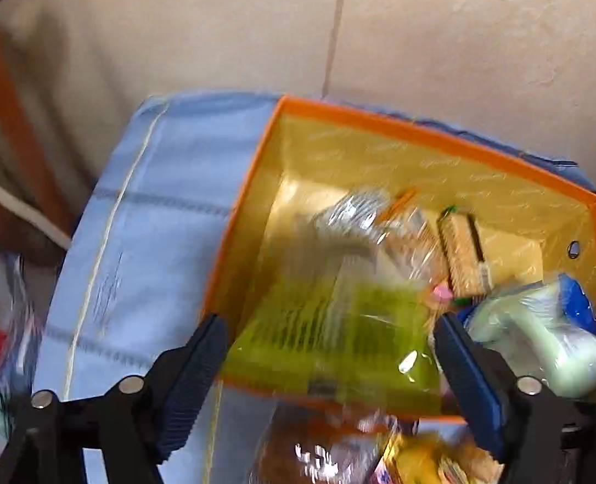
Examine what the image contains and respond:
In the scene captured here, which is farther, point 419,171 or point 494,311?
point 419,171

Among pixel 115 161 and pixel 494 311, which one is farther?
pixel 115 161

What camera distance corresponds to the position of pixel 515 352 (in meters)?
0.19

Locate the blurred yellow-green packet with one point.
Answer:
(334, 348)

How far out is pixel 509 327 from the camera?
197 millimetres

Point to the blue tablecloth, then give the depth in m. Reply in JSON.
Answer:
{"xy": [153, 211], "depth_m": 0.336}

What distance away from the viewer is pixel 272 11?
10.43 inches

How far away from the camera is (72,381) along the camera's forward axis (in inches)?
10.34

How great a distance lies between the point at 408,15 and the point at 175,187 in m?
0.29

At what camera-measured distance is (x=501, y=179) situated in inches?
10.55

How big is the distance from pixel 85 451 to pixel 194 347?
293 mm

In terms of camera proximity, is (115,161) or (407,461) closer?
(407,461)

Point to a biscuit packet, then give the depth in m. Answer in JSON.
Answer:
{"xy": [463, 249], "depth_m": 0.315}

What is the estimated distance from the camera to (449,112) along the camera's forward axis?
330mm

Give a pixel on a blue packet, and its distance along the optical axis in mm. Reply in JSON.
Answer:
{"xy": [575, 304], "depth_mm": 200}

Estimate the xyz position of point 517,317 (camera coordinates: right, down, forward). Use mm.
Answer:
(147, 53, 191)

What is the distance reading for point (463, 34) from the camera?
24.0 centimetres

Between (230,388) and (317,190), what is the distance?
0.693 feet

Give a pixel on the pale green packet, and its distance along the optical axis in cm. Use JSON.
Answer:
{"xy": [537, 337], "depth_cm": 17.1}

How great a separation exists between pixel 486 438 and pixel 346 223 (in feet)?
0.78

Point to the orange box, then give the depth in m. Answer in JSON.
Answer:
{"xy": [422, 140], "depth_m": 0.259}

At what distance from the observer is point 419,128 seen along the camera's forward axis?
25.3cm

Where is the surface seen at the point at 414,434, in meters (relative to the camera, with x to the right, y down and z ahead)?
(0.096, 0.167, 0.247)
